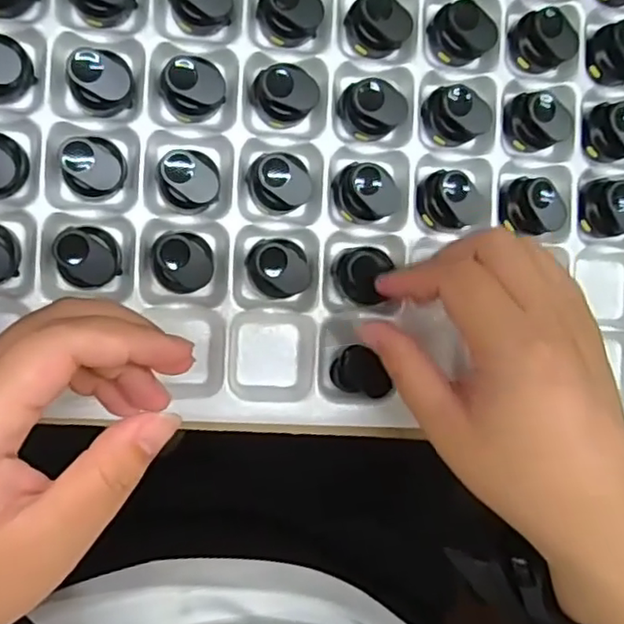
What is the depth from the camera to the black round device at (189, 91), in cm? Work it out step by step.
Opposite edges: (160, 88), (226, 88)
Physical span parallel to the image plane ≈ 3.1 cm
Span in the image = 226 - 160 = 66 px
Focal length ≈ 620 px
Distance = focal length × physical span / span in the image = 620 × 3.1 / 66 = 29.1 cm
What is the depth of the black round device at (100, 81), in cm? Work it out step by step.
Opposite edges: (68, 81), (134, 81)
Physical span parallel to the image plane ≈ 3.0 cm
Span in the image = 134 - 68 = 66 px
Distance = focal length × physical span / span in the image = 620 × 3.0 / 66 = 28.2 cm
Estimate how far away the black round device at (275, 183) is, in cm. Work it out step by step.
Opposite edges: (246, 180), (312, 180)
Physical span parallel to the image plane ≈ 3.2 cm
Span in the image = 312 - 246 = 66 px
Distance = focal length × physical span / span in the image = 620 × 3.2 / 66 = 30.1 cm
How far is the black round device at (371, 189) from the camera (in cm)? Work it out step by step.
Opposite edges: (334, 192), (401, 192)
Physical span parallel to the image plane ≈ 3.3 cm
Span in the image = 401 - 334 = 67 px
Distance = focal length × physical span / span in the image = 620 × 3.3 / 67 = 30.5 cm
